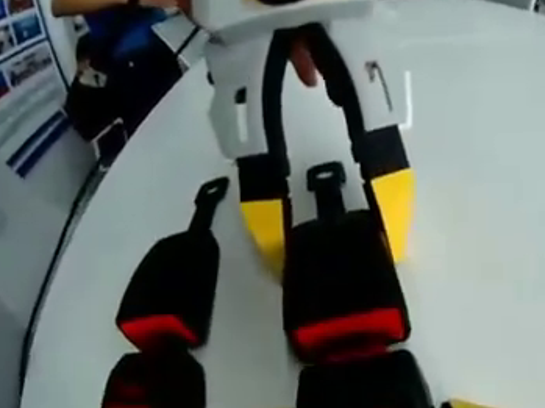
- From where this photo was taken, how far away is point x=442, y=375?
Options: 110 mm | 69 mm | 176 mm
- 110 mm
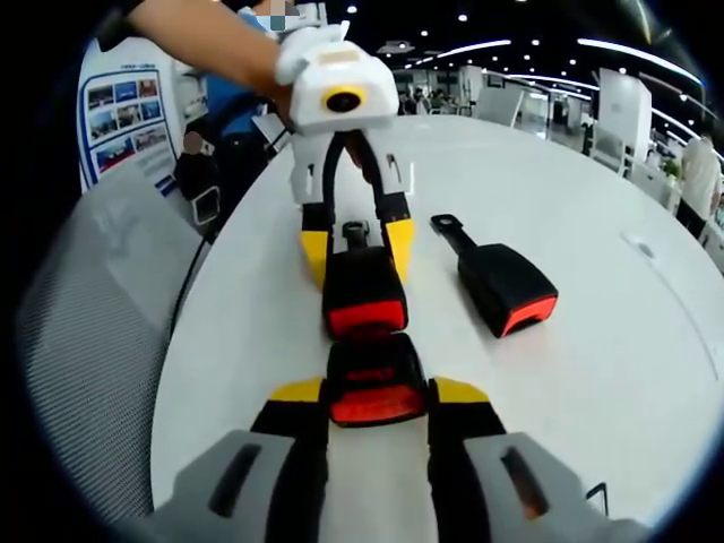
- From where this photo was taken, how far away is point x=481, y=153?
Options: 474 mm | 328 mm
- 474 mm
